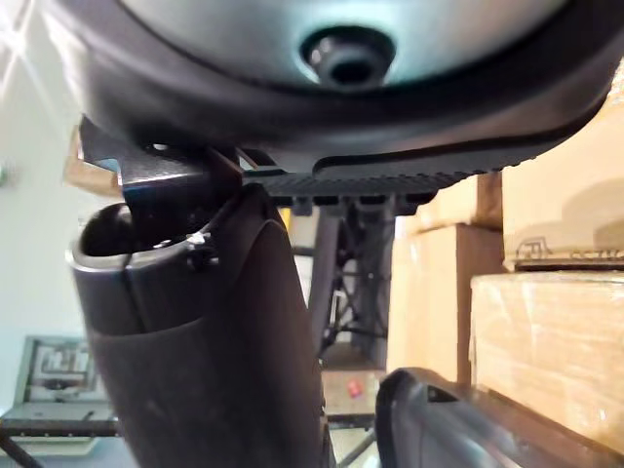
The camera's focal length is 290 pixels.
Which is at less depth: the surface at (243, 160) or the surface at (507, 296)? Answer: the surface at (243, 160)
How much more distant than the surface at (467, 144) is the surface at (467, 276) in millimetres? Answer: 230 millimetres
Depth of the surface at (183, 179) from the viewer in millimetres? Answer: 59 millimetres
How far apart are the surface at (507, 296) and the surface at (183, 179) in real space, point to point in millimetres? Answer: 255 millimetres
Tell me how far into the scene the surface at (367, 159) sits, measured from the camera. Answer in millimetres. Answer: 69 millimetres
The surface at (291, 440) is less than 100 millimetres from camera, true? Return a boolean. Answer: true
